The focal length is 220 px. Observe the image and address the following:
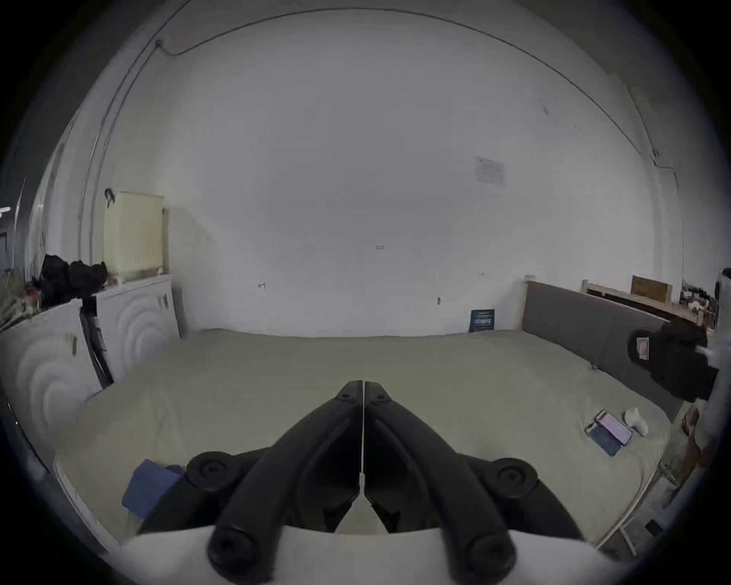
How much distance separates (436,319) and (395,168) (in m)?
0.858

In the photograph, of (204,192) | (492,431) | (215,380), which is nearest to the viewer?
(492,431)

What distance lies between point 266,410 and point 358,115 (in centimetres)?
139.7

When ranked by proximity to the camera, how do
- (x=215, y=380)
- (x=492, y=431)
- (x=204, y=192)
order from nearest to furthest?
1. (x=492, y=431)
2. (x=215, y=380)
3. (x=204, y=192)

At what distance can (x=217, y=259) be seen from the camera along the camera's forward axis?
3.416 feet

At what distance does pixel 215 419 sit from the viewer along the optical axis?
1.401ft

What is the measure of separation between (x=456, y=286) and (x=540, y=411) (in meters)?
0.805

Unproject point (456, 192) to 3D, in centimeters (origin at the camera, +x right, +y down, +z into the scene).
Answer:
(50.0, -56.2, 104.9)

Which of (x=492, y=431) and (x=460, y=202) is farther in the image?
(x=460, y=202)

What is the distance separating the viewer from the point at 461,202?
3.484 ft

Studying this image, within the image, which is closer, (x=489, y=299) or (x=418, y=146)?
(x=418, y=146)

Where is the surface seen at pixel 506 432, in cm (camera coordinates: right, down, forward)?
(36.7, 36.2, 40.9)

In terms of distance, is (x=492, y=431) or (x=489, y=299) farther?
(x=489, y=299)

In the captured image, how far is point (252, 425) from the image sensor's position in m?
0.441

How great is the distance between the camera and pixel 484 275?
114.7cm

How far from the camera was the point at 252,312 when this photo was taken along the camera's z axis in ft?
3.632

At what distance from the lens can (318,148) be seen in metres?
0.960

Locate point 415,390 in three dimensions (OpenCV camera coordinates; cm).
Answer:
(16.0, 31.3, 64.2)

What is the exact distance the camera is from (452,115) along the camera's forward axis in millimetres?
947

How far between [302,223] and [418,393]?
36.53 inches

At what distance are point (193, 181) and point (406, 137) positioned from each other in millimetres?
1289

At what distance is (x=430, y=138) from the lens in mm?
978

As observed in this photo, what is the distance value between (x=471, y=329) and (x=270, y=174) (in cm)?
145.1
